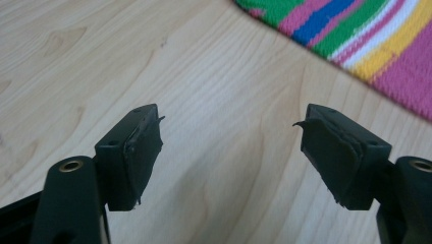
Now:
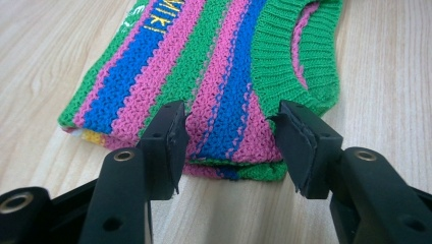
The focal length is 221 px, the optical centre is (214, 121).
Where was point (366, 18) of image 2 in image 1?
out of view
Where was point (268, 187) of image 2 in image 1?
out of view
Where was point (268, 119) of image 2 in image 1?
moved
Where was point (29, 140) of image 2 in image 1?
[315, 76]
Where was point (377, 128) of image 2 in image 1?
out of view
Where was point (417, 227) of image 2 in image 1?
on the gripper
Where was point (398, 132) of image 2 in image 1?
out of view
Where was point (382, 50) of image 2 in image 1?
out of view
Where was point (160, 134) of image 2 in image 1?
on the gripper
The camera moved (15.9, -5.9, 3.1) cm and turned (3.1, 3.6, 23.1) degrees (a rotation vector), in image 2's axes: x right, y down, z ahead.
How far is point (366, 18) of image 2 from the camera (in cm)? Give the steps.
Same point in image 1: out of view, so can't triangulate
Estimated depth ≈ 14.5 cm
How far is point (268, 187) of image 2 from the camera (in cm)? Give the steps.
Same point in image 1: out of view, so can't triangulate
Estimated depth ≈ 10.3 cm
